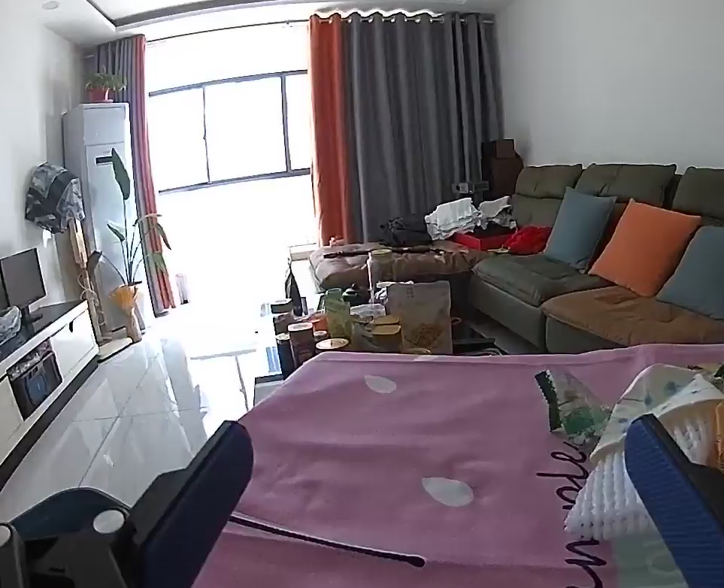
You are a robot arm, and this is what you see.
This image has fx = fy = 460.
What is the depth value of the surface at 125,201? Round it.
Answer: I'd estimate 303 cm.
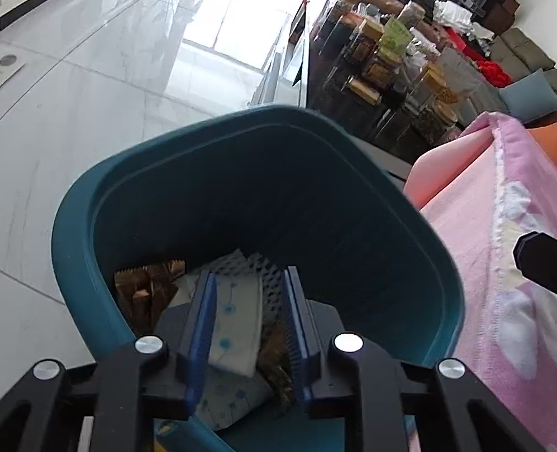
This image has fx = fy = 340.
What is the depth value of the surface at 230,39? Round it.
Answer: I'd estimate 152 cm.
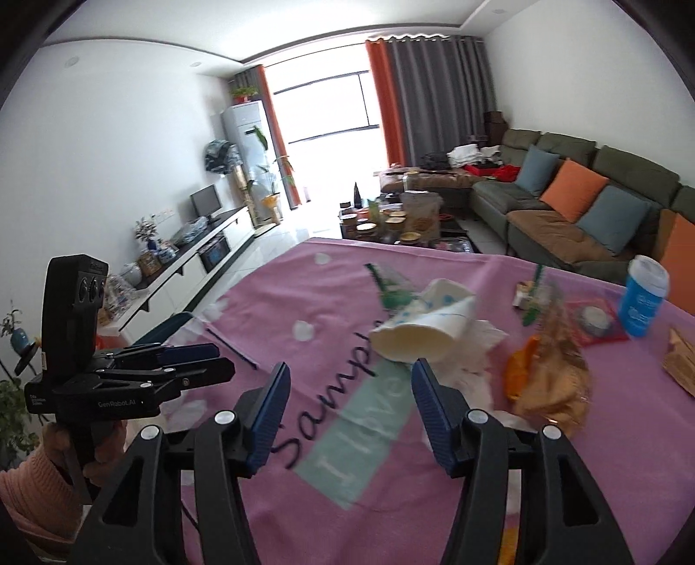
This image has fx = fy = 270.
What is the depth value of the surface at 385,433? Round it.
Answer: I'd estimate 17 cm.
